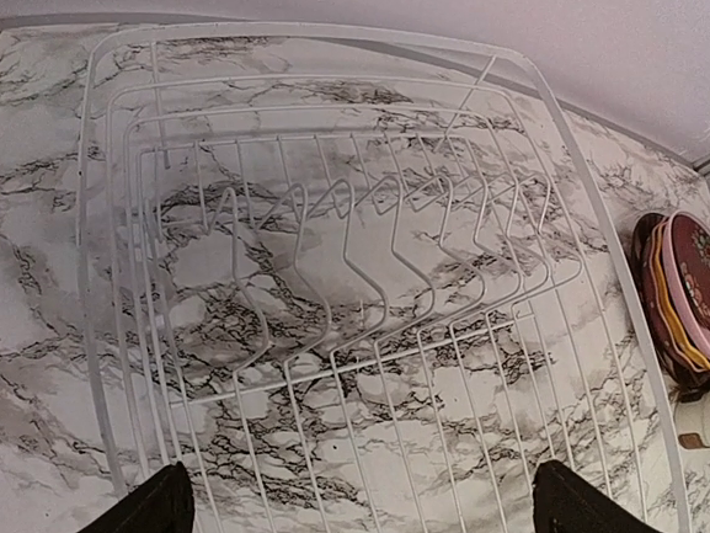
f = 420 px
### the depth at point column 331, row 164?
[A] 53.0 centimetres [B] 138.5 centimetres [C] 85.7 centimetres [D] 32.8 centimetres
[D]

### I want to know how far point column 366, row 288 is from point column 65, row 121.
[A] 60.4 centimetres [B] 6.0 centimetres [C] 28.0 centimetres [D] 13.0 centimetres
[C]

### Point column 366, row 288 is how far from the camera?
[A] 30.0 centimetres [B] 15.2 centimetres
[A]

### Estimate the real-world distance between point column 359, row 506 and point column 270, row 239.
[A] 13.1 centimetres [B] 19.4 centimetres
[B]

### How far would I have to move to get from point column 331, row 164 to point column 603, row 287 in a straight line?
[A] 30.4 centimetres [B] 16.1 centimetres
[A]

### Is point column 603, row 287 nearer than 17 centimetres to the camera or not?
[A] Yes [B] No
[B]

